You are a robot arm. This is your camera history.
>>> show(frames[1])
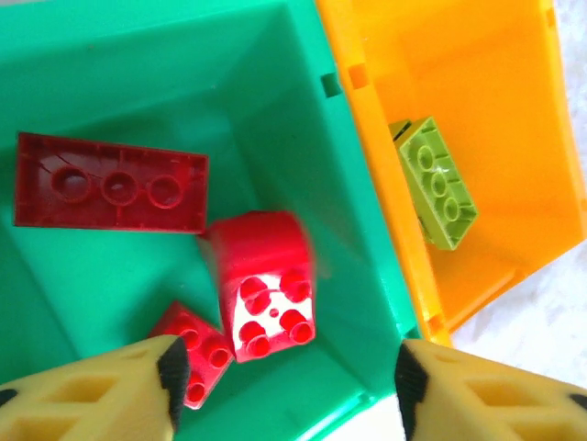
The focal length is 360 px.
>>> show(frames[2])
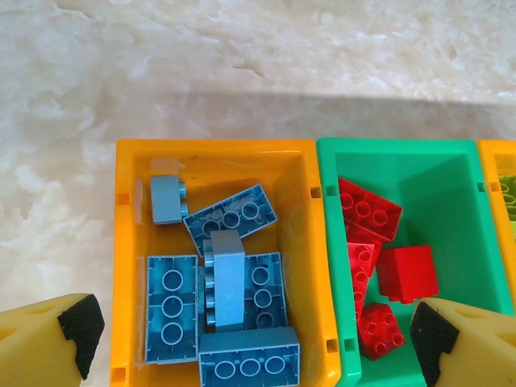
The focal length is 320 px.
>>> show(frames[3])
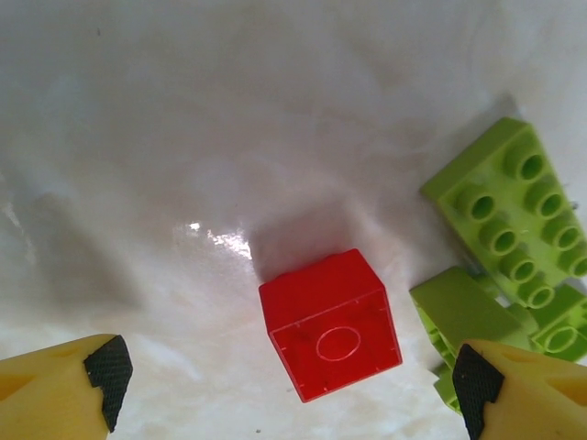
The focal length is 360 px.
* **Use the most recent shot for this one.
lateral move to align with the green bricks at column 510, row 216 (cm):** 6.5 to the right
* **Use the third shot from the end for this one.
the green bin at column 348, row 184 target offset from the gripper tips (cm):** 1.8 to the right; 3.4 up; 3.7 forward
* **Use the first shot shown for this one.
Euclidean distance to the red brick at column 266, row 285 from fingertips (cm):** 4.4
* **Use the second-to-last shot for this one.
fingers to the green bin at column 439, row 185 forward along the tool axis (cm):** 15.5
